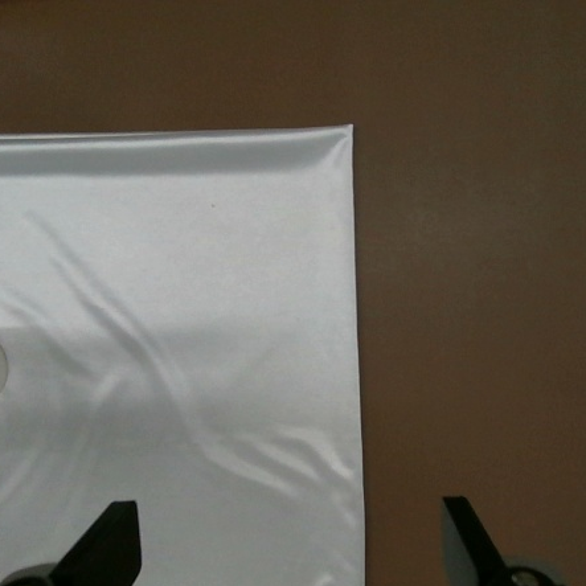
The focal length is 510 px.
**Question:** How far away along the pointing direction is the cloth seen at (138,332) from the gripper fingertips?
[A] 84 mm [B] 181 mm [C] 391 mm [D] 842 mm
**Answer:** C

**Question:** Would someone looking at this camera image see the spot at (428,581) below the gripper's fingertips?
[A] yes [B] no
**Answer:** A

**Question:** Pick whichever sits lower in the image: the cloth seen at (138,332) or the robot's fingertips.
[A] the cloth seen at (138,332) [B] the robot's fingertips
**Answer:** B

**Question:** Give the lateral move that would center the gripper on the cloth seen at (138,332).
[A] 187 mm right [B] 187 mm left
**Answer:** B

